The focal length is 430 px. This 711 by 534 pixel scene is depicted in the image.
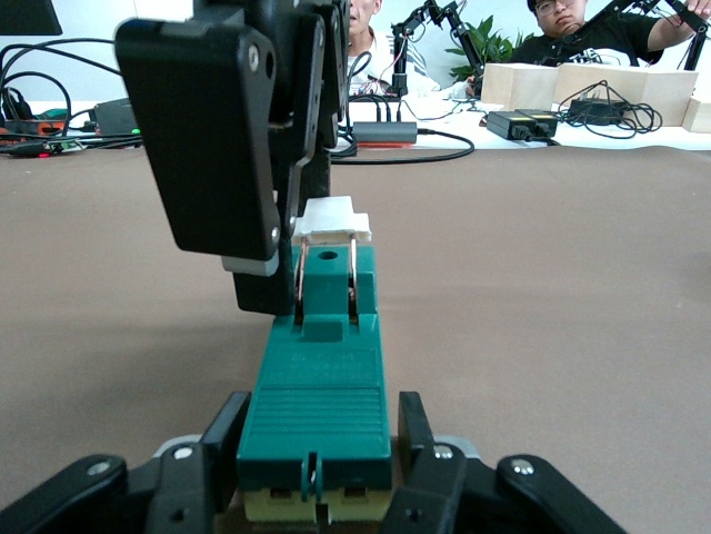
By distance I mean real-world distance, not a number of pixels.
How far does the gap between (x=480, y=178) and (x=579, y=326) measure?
10.76 inches

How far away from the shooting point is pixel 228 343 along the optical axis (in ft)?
0.69

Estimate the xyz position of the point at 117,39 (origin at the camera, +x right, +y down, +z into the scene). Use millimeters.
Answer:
(-55, -53, 97)

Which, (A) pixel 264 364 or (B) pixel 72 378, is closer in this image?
(A) pixel 264 364

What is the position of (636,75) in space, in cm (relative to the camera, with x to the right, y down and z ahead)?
(49.2, -34.9, 75.8)

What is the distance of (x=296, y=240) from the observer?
0.19 meters

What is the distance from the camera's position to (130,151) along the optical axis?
0.58 meters

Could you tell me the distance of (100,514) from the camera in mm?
101

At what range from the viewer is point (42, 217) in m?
0.37

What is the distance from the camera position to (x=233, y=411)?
0.14m

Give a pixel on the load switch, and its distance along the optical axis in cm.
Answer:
(317, 389), 13.7 cm

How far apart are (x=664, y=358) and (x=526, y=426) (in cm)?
8.7

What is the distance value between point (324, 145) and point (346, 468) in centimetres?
13.5

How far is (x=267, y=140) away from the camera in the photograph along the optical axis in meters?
0.12

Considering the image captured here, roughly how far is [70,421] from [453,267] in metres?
0.22

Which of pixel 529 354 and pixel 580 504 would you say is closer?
pixel 580 504

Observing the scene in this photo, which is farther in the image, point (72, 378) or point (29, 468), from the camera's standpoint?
point (72, 378)

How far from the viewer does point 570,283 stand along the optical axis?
0.856 ft
